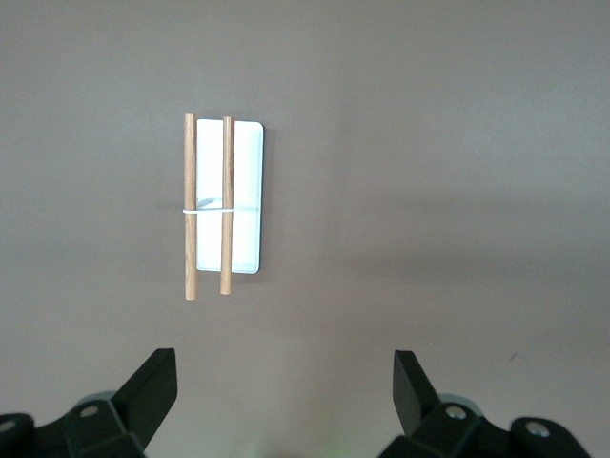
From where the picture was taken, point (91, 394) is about 66.3 cm away.
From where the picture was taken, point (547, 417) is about 64.7 cm away.
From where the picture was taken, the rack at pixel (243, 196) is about 58.0 cm away.
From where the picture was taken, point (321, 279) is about 61.0 cm away.
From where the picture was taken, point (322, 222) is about 59.2 cm away.
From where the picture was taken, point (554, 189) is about 57.2 cm away.
